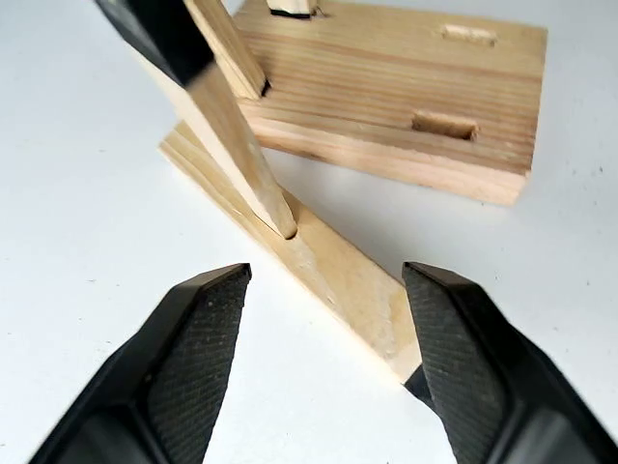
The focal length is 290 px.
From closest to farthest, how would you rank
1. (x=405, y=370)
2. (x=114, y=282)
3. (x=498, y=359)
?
(x=498, y=359) → (x=405, y=370) → (x=114, y=282)

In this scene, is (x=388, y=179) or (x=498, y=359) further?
(x=388, y=179)

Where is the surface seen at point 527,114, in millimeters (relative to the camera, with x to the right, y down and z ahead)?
(122, -79, 169)

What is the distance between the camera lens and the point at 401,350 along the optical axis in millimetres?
133

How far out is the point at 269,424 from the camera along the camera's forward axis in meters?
0.145

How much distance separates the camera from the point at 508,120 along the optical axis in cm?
16.9

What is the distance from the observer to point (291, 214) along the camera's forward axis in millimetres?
157

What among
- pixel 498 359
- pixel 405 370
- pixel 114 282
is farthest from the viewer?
pixel 114 282

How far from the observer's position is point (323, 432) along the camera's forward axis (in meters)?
0.142

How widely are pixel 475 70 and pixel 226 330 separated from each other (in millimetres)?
217

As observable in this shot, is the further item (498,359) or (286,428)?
(286,428)

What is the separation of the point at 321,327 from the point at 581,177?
0.186 metres

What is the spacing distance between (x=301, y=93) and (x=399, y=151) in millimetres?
82

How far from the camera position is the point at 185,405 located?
0.061 metres

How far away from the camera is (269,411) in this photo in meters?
0.148

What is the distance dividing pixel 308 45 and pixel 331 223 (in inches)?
5.50

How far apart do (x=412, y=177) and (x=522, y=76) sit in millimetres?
93

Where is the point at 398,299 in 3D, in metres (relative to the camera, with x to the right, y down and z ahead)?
(0.040, 0.024, 0.142)

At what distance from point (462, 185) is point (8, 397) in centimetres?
29.2

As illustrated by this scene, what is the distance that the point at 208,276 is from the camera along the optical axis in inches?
3.33

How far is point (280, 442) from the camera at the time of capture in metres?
0.142

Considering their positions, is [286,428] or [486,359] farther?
[286,428]

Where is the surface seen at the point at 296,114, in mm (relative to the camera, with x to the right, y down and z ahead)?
(-13, -89, 192)
